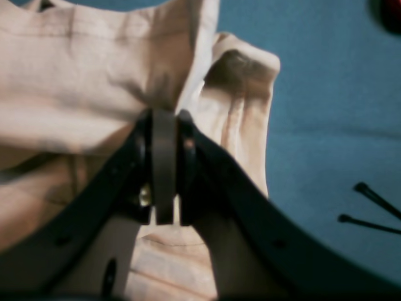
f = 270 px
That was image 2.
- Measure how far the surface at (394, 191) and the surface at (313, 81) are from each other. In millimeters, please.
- 97 mm.
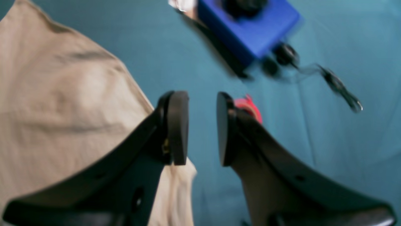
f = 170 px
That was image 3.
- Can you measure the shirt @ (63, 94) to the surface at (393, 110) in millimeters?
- 510 mm.
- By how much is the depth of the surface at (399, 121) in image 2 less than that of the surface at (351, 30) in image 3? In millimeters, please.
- 100 mm.
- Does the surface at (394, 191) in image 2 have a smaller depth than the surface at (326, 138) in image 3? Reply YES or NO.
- YES.
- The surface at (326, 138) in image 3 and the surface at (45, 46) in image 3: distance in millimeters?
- 419 mm.
